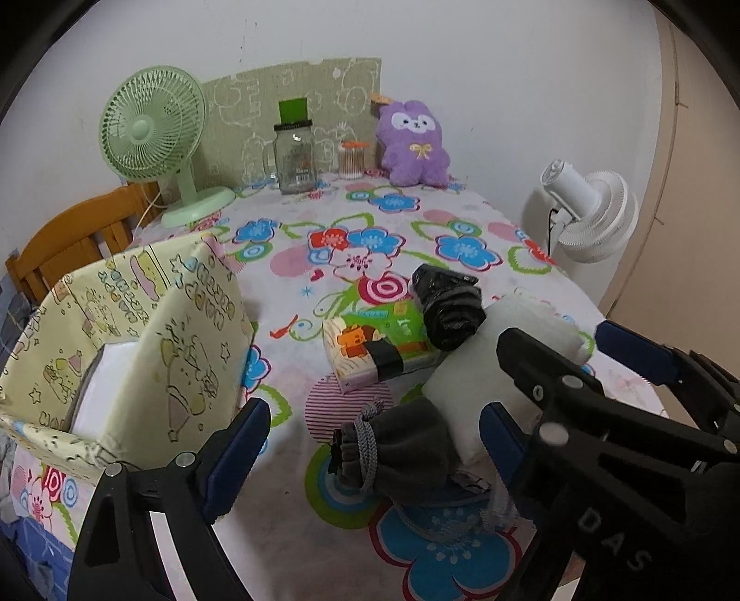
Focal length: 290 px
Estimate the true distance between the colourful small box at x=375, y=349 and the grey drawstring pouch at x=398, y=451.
approximately 0.075 metres
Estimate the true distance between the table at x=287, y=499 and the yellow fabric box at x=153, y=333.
approximately 0.112 metres
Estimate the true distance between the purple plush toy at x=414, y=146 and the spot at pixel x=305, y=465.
approximately 0.535 metres
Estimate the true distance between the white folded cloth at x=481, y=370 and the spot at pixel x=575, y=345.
approximately 0.053 metres
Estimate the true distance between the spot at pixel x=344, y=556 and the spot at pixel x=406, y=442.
approximately 0.073 metres
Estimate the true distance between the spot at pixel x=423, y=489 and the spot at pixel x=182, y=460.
approximately 0.105 metres
